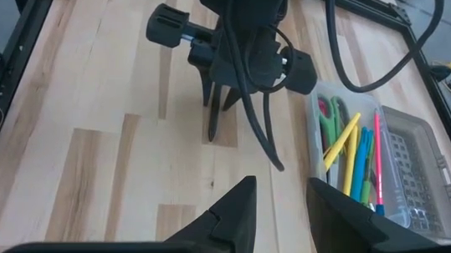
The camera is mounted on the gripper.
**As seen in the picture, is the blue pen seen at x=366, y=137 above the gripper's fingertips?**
Yes.

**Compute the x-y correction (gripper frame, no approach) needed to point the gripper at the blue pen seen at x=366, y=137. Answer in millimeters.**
157 mm right and 87 mm down.

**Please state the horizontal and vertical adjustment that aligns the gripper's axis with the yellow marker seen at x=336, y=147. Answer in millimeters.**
97 mm right and 84 mm down.

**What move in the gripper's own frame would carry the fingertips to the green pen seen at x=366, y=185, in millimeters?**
141 mm right, 136 mm down and 236 mm forward.

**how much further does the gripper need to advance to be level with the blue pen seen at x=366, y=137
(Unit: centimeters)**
29.9 cm.

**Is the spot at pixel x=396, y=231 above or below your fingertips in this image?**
Below.

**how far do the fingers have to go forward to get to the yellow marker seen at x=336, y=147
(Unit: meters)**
0.251 m.

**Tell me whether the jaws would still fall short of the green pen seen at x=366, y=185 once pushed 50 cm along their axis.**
No.

